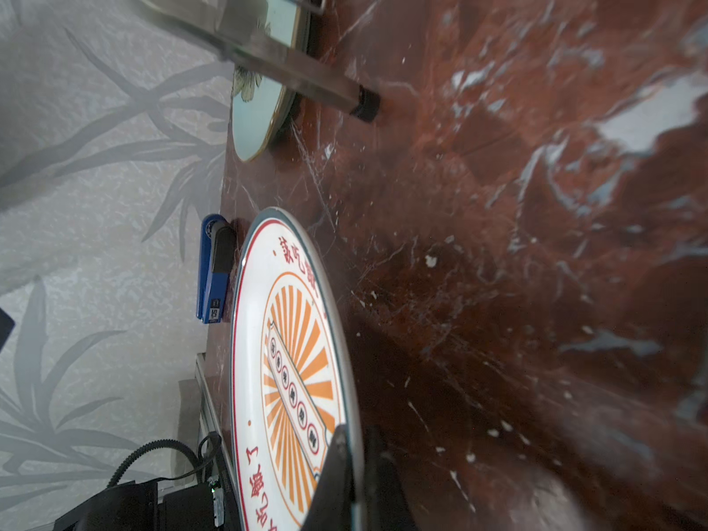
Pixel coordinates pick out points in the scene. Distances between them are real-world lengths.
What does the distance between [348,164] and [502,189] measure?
0.110 m

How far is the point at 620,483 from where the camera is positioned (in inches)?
3.07

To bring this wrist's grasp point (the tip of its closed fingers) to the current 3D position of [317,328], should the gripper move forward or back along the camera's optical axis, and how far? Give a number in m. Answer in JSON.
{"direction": "forward", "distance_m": 0.028}

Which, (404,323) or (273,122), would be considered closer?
(404,323)

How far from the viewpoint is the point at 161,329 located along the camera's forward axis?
1.928ft

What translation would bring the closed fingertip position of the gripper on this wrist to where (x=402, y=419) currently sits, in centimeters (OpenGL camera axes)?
(2.4, -1.8, -4.9)

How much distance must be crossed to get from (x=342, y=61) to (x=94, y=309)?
0.586m

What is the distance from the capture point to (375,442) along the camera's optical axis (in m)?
0.083

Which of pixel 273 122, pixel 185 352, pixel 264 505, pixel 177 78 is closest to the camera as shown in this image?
pixel 264 505

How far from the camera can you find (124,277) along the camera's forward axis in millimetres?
541

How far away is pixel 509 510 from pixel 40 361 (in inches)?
27.83

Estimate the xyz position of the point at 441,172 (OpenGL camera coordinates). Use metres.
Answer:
(0.039, 0.038, -0.133)

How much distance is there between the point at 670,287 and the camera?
0.241 feet

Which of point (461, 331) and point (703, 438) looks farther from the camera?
point (461, 331)

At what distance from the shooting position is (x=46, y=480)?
0.529 metres

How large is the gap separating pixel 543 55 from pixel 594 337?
87 millimetres

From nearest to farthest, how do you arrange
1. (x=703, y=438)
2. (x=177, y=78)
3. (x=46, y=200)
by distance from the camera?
(x=703, y=438) → (x=46, y=200) → (x=177, y=78)

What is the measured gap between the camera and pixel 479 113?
0.393ft

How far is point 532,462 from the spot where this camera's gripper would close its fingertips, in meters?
0.059

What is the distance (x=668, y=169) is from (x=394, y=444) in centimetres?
13.9

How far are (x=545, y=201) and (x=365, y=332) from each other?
10.8cm

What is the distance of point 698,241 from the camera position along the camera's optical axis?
7.0cm

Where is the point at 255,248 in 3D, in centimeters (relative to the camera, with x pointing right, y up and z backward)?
(-6.0, 1.0, -18.0)

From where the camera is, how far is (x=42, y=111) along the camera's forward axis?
0.448m

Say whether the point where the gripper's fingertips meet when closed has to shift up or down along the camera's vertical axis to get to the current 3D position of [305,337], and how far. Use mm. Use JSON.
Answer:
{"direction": "up", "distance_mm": 21}

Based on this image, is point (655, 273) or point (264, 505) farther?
point (264, 505)

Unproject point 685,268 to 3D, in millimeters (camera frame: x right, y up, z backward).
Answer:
(79, -1, -71)
